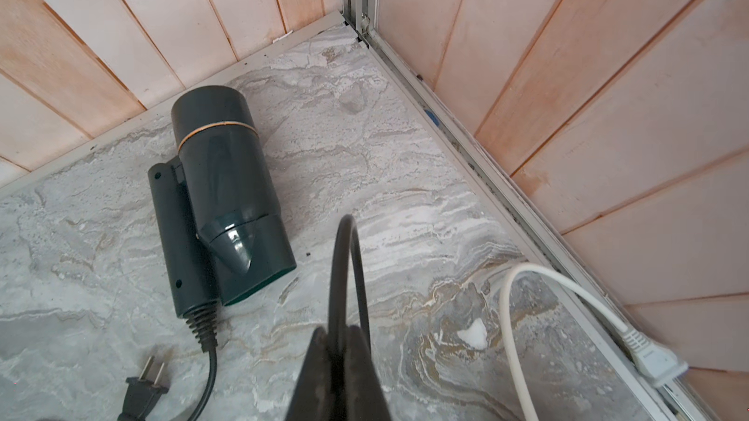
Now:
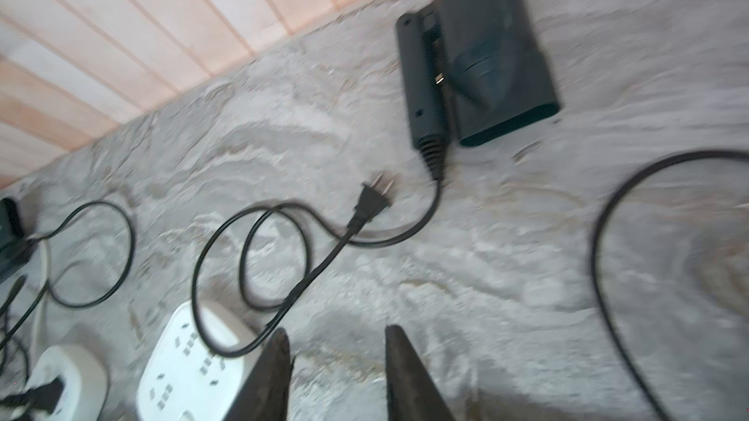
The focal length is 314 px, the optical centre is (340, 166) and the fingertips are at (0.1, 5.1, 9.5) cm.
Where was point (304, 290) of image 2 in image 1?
out of view
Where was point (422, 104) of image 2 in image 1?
[181, 271]
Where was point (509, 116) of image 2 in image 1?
[256, 282]
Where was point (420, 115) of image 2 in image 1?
[181, 285]
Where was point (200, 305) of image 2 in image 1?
out of view
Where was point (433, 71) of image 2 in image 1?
[190, 228]
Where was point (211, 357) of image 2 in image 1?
out of view
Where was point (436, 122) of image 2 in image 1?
[200, 287]
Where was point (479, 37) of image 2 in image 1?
[221, 210]
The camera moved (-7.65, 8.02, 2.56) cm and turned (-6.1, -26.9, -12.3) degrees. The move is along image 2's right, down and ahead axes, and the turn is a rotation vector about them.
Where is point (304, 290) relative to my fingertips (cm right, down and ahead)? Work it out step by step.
Match in image 1: out of view, so can't triangulate
Depth ≈ 27.4 cm
Right of the camera ≈ -3.1 cm
Down from the camera ≈ 10.1 cm
Offset = (right, down, depth) − fingertips = (-3.1, 10.1, 27.4) − (0.1, 5.1, 9.5) = (-3.2, 5.0, 17.9) cm
Would the fingertips close on that exact spot? no
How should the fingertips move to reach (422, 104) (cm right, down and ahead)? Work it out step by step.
Match in image 1: (181, 271)
Lens distortion: small, but non-square pixels can throw off triangulation
Depth ≈ 25.6 cm
Right of the camera ≈ 6.7 cm
Down from the camera ≈ -4.7 cm
Offset = (right, down, depth) − fingertips = (6.7, -4.7, 25.6) − (0.1, 5.1, 9.5) = (6.6, -9.8, 16.1) cm
Would the fingertips close on that exact spot? no
